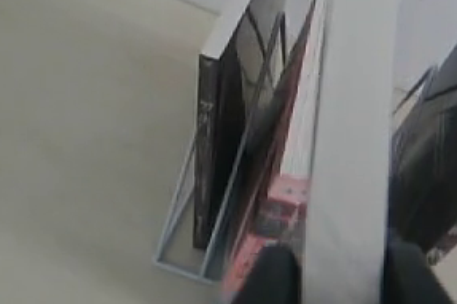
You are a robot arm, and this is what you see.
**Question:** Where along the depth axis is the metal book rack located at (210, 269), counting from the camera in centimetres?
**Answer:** 55.9 cm

